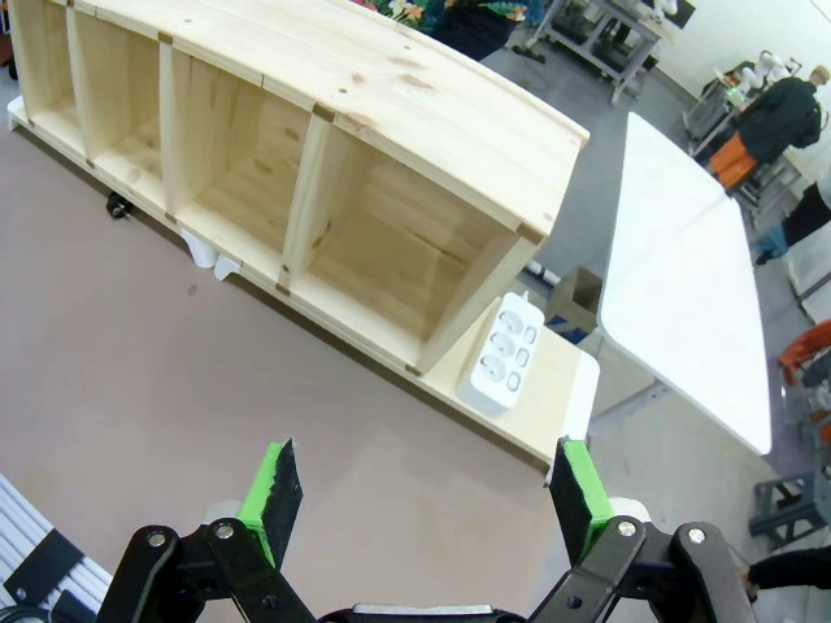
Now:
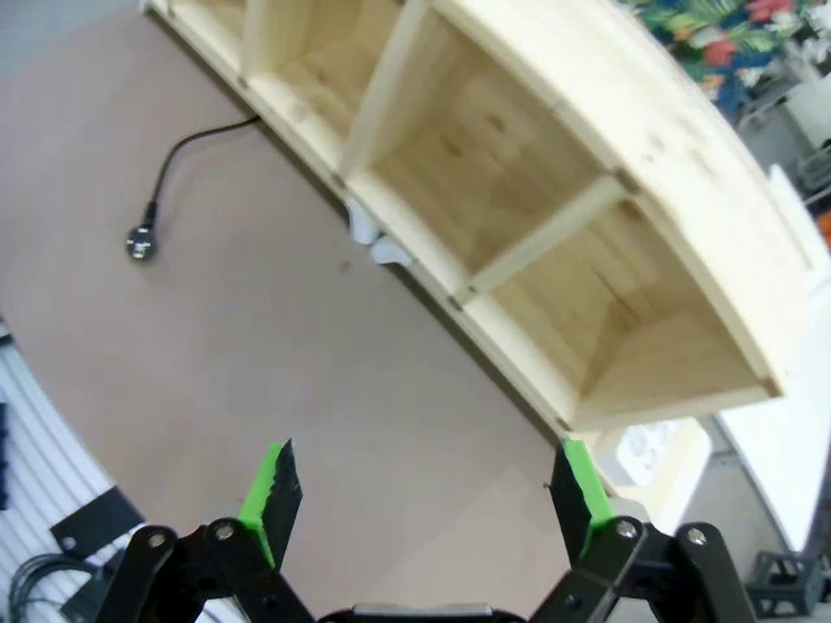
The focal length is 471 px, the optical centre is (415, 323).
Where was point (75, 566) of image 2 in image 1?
[30, 613]
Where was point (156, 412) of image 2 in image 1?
[57, 437]
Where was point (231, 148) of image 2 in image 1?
[91, 219]
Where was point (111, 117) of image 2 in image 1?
out of view
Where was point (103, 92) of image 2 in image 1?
out of view
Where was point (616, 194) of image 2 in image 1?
[322, 126]
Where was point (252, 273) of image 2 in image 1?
[118, 310]
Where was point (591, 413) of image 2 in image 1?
[433, 352]
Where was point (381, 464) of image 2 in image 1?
[253, 446]
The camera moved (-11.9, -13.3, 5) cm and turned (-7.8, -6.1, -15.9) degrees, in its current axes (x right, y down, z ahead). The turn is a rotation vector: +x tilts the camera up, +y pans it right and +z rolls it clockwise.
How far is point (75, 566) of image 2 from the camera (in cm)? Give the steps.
In image 1: (30, 613)
Lens distortion: too large to triangulate
Depth: about 43.5 cm
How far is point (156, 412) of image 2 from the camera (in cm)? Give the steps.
In image 1: (57, 437)
Lens distortion: too large to triangulate
Depth: about 43.0 cm
